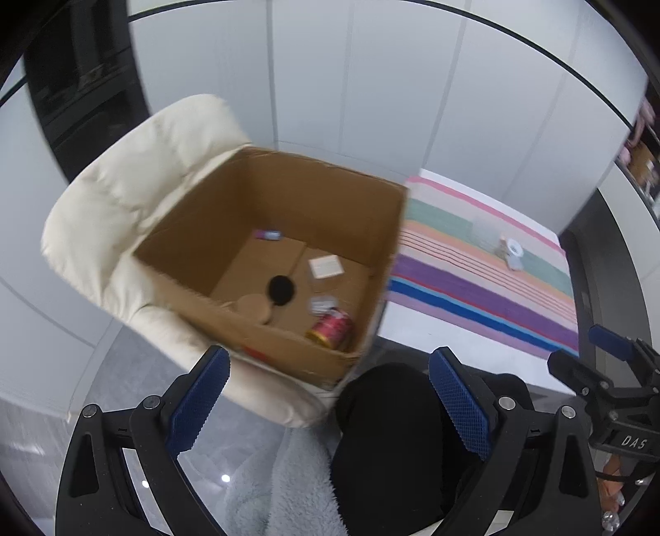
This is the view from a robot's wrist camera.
[request] Compute the depth of the cream armchair seen at (124, 182) in camera coordinates.
[A] 33.1 cm
[B] 20.8 cm
[reply] A
[request] How much distance separates the camera from the open cardboard box seen at (198, 231)?
[A] 21.6 cm
[B] 63.5 cm
[C] 37.1 cm
[D] 12.6 cm
[reply] C
[request] which of the white card seen at (326, 266) and the point at (491, 208) does the camera see from farther away
[A] the point at (491, 208)
[B] the white card seen at (326, 266)
[reply] A
[request] How much farther off is the silver packet seen at (322, 304) than the red can seen at (330, 328)?
[A] 26.5 cm
[B] 3.1 cm
[C] 6.3 cm
[D] 12.9 cm
[reply] C
[request] Check if the point at (319, 128) is closer to camera than the round tan disc seen at (252, 307).
[A] Yes
[B] No
[reply] B
[request] Which is the far one, the point at (206, 313) or the point at (124, 361)?
[A] the point at (206, 313)
[B] the point at (124, 361)
[reply] B
[request] How far does the camera sit from the point at (457, 227)?
[A] 9.7 cm
[B] 17.4 cm
[C] 31.1 cm
[D] 55.8 cm
[reply] D
